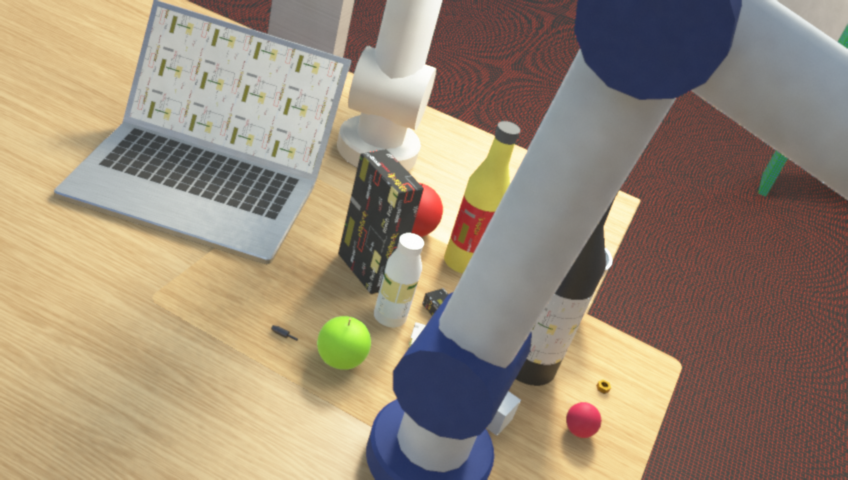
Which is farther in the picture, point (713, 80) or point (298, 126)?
point (298, 126)

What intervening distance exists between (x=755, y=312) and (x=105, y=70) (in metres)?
2.13

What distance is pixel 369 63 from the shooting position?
1.34 meters

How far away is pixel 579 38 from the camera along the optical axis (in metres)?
0.62

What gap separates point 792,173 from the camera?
3.63 metres

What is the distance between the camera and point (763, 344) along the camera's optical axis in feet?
8.77

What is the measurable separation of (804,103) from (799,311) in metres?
2.48

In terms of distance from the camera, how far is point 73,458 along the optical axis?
88.4cm

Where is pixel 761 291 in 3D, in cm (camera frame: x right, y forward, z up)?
(111.3, 289.6, -17.0)

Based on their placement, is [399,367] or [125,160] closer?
[399,367]

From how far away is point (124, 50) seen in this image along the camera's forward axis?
1531 millimetres

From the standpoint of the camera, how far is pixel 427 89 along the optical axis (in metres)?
1.37

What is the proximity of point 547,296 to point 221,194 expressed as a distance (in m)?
0.63

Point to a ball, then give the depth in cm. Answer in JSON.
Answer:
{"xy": [583, 420], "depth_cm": 104.2}

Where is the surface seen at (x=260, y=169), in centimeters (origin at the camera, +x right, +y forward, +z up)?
(-24.7, 132.5, 10.6)

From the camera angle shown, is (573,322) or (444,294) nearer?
(573,322)

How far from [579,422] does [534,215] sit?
409 millimetres

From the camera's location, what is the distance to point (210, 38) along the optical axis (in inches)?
51.83
